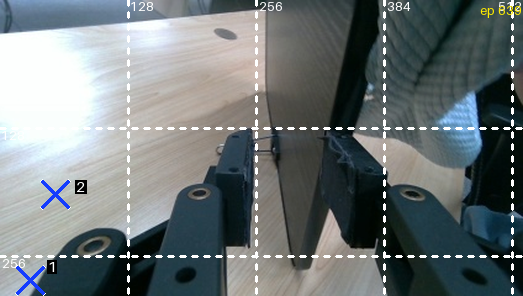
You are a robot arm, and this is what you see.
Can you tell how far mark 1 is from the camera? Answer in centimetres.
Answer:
17.9 centimeters
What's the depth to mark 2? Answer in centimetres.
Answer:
22.3 centimeters
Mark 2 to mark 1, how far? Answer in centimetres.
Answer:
6.9 centimeters
